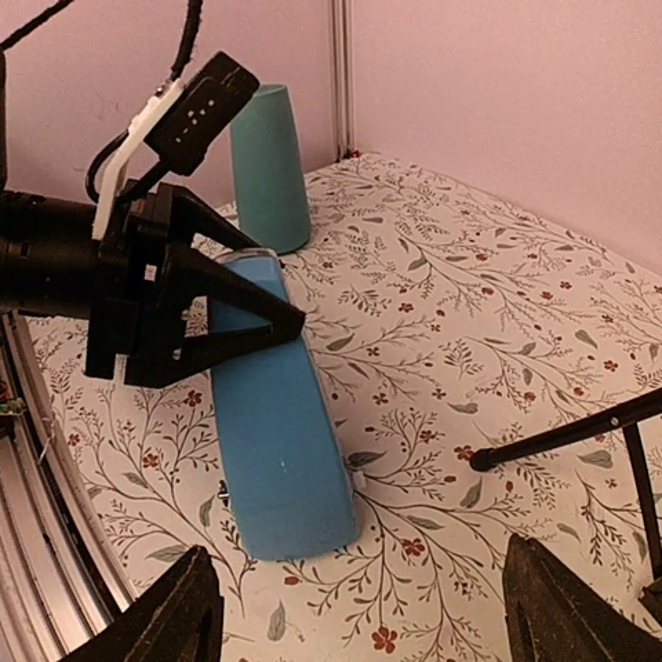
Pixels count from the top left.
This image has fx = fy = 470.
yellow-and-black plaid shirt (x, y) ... not in frame
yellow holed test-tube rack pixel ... can't see any yellow holed test-tube rack
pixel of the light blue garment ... light blue garment not found
